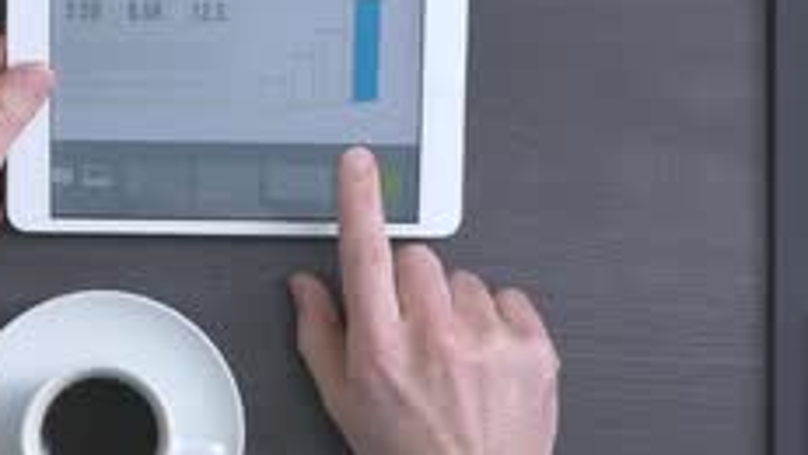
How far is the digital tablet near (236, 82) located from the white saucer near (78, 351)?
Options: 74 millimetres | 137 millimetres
137 millimetres
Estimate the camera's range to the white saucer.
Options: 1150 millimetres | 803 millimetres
1150 millimetres
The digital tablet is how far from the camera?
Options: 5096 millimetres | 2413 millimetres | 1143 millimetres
1143 millimetres
